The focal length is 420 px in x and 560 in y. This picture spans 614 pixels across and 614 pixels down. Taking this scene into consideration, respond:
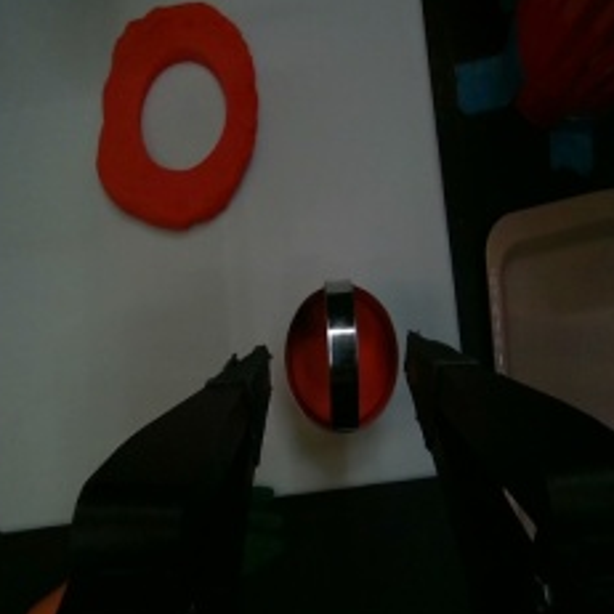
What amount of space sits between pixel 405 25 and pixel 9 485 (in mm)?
320

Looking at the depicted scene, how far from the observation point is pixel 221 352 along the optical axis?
0.248 meters

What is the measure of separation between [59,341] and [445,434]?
0.233 meters

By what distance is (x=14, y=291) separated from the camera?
0.851 ft

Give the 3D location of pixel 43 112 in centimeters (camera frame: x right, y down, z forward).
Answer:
(-17.0, -9.4, 27.3)

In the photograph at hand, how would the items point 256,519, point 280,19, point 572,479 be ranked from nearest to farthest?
point 572,479 < point 256,519 < point 280,19

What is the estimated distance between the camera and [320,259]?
0.825 ft

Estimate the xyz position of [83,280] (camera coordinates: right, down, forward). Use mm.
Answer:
(-137, -12, 258)

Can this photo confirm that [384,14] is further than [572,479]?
Yes

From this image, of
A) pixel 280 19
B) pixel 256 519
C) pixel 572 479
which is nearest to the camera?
pixel 572 479

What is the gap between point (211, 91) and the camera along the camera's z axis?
0.877 feet

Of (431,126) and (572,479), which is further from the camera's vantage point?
(431,126)

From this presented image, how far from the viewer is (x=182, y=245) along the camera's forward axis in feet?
0.844

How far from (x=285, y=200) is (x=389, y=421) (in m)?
0.116

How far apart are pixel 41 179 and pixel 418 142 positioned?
0.783 ft

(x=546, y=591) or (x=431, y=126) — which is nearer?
(x=546, y=591)

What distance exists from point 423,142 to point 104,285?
207 millimetres

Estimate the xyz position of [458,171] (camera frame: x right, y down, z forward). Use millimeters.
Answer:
(93, -62, 253)

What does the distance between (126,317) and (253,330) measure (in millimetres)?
78

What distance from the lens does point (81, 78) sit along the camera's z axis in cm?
27.4

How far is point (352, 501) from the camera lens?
23.4cm

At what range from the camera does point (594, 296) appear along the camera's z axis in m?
0.237

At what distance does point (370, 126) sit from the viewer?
260mm
